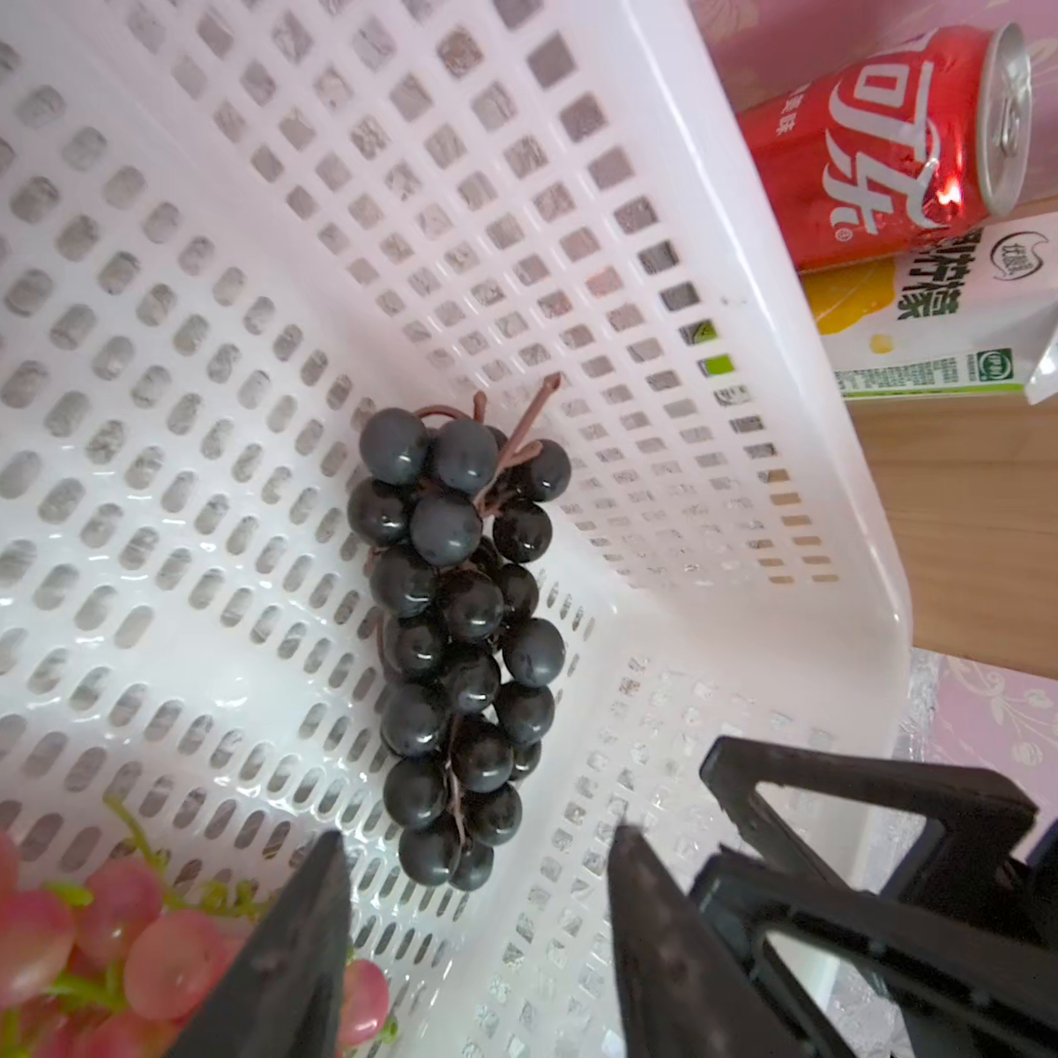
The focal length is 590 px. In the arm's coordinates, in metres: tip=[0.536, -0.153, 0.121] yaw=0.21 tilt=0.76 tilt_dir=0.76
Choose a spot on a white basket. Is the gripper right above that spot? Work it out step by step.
White basket: pixel (285, 214)
Where the gripper would land: (268, 681)
Gap right in the picture ≈ 0.003 m
Gap up in the picture ≈ 0.116 m
Picture right, in the arm's axes = (cos(yaw), sin(yaw)) = (cos(0.21), sin(0.21)) = (0.978, 0.208)
Picture up, in the arm's axes = (-sin(yaw), cos(yaw)) = (-0.208, 0.978)
Move = gap right × picture right + gap up × picture up = 0.003 × (0.978, 0.208) + 0.116 × (-0.208, 0.978) = (-0.021, 0.114) m
Goal = tip + move = (0.536, -0.153) + (-0.021, 0.114) = (0.515, -0.039) m
Distance to move = √((-0.021)² + 0.114²) = 0.116 m
Lined up (within 0.02 m)? 0.116 ≥ 0.02, so no
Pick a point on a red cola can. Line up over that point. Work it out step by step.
Red cola can: pixel (890, 152)
Where the gripper would land: (268, 681)
Gap right in the picture ≈ 0.177 m
Gap up in the picture ≈ 0.153 m
Picture right, in the arm's axes = (cos(yaw), sin(yaw)) = (cos(0.21), sin(0.21)) = (0.978, 0.208)
Picture up, in the arm's axes = (-sin(yaw), cos(yaw)) = (-0.208, 0.978)
Move = gap right × picture right + gap up × picture up = 0.177 × (0.978, 0.208) + 0.153 × (-0.208, 0.978) = (0.141, 0.186) m
Goal = tip + move = (0.536, -0.153) + (0.141, 0.186) = (0.677, 0.033) m
Distance to move = √(0.141² + 0.186²) = 0.233 m
Already lined up (within 0.02 m)? 0.233 ≥ 0.02, so no
